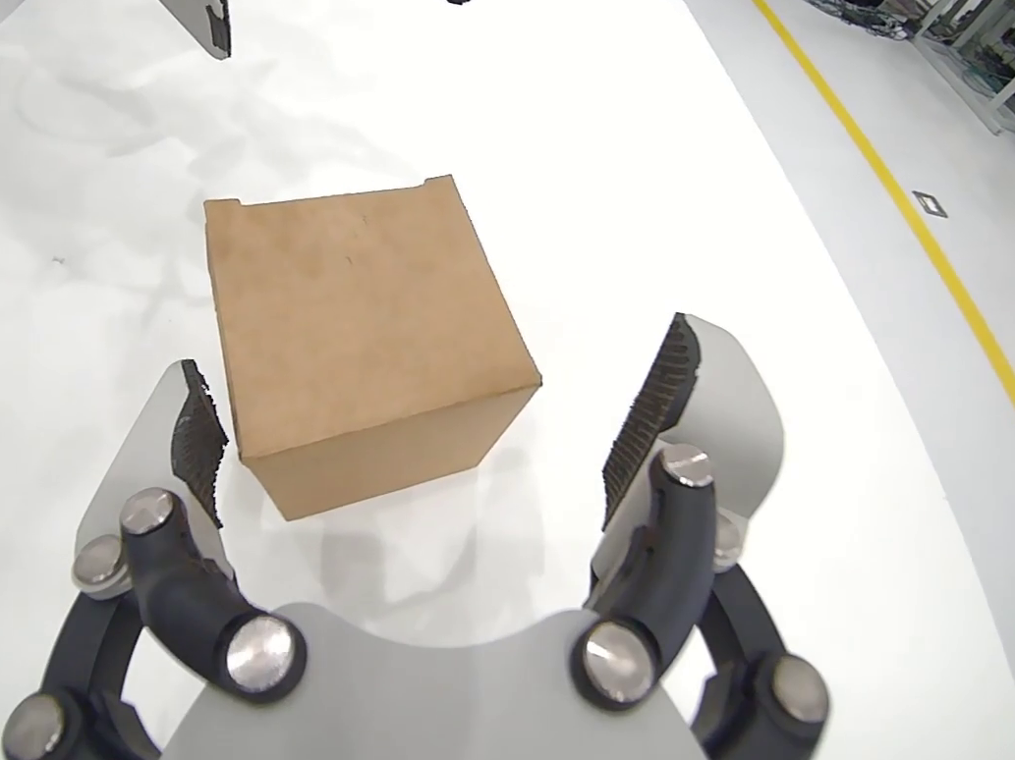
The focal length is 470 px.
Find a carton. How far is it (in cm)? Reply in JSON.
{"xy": [361, 327], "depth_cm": 13.1}
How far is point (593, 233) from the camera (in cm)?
29.3
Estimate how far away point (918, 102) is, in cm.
215.4
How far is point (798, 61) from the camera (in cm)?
205.9
